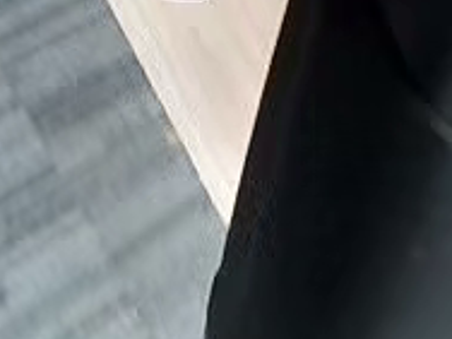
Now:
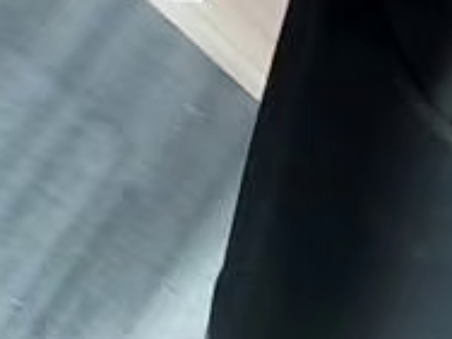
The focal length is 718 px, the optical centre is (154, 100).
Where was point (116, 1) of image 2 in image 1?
[189, 200]
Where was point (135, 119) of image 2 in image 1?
[166, 317]
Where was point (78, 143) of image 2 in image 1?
[105, 322]
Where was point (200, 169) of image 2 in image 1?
out of view
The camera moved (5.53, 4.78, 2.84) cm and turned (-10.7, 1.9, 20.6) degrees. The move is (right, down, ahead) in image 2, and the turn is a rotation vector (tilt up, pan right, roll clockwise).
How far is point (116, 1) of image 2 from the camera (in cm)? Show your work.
In image 1: (189, 200)
Lens distortion: small
Without the rotation = (189, 200) rotated by (10.7, -1.9, -20.6) degrees = (174, 54)
Disparity in x = 174 - 116 = 58 px
Pixels from centre = 174 - 154 = 20 px
Depth = (focal length × move right - pixels from centre × move ahead) / disparity = (718 × 5.53 - 20 × 2.84) / 58 = (3970.54 - 56.8) / 58 = 3913.74 / 58 = 67.5 cm
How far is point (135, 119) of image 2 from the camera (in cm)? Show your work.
In image 1: (166, 317)
Lens distortion: small
Without the rotation = (166, 317) rotated by (10.7, -1.9, -20.6) degrees = (192, 166)
Disparity in x = 192 - 135 = 57 px
Pixels from centre = 192 - 154 = 38 px
Depth = (focal length × move right - pixels from centre × move ahead) / disparity = (718 × 5.53 - 38 × 2.84) / 57 = (3970.54 - 107.92) / 57 = 3862.62 / 57 = 67.8 cm
